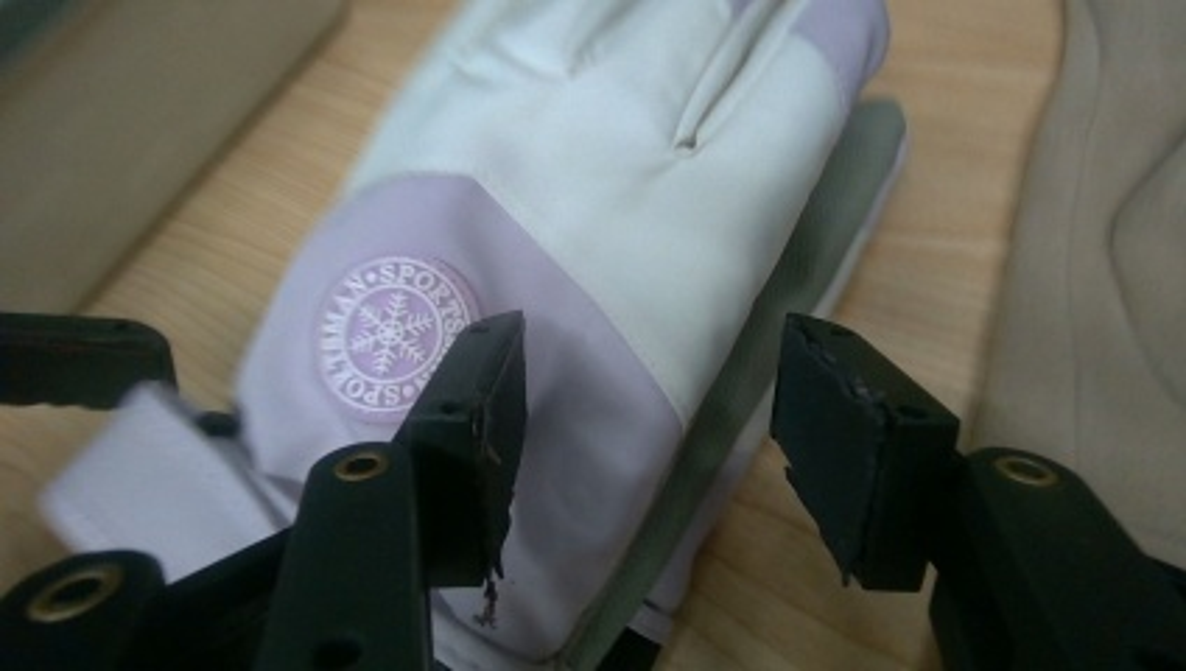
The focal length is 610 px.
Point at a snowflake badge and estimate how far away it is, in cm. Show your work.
Pixel: (390, 336)
Edge pixels: (338, 396), (432, 263)
Size in the image = √((432 − 338)² + (396 − 263)²) = 163 px
True size ≈ 2.6 cm
Depth = focal length × true size / size in the image = 610 × 2.6 / 163 = 9.7 cm
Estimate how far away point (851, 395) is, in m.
0.075
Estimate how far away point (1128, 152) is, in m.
0.152
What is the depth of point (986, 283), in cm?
14.8
